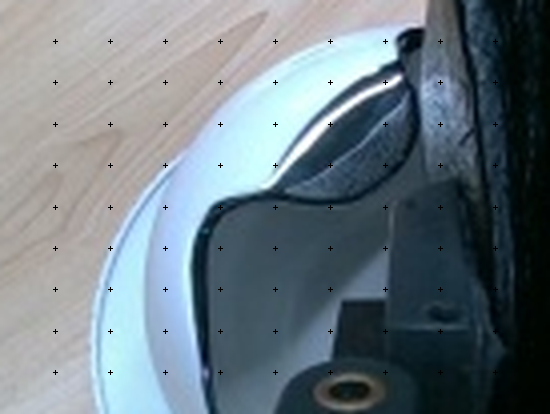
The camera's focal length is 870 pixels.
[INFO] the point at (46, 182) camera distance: 31.8 cm
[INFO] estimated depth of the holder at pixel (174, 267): 19.6 cm
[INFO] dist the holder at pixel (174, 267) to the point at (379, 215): 4.6 cm
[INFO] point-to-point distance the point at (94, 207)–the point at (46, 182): 1.9 cm
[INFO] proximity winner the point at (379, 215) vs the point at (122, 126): The point at (379, 215)
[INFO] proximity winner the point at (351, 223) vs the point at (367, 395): The point at (367, 395)
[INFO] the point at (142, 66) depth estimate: 33.4 cm
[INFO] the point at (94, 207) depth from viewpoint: 31.4 cm
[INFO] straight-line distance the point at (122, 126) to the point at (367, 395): 26.3 cm
